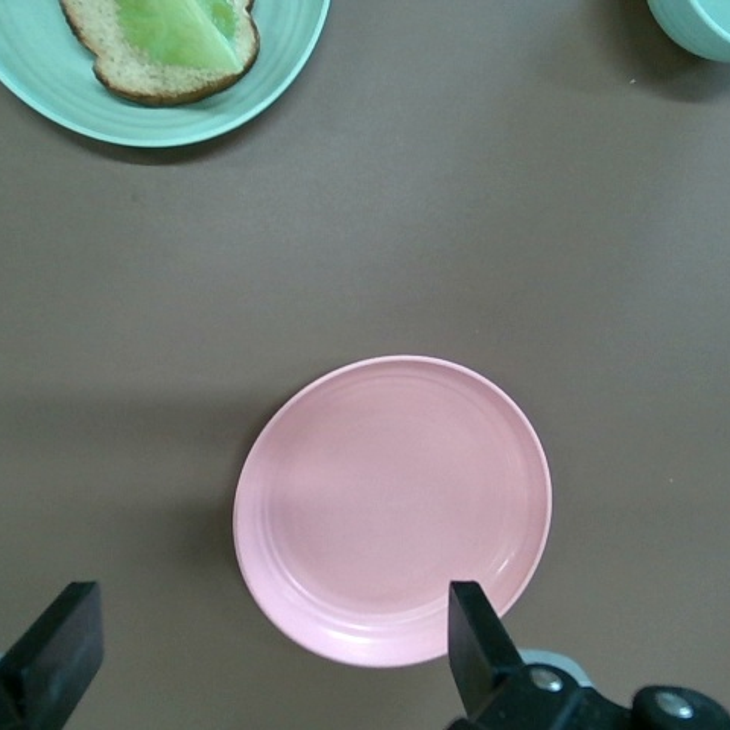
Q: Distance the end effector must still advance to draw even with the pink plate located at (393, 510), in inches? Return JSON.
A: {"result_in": 8.5}
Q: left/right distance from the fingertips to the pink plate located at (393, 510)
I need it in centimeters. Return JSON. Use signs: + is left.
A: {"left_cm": -6.2}
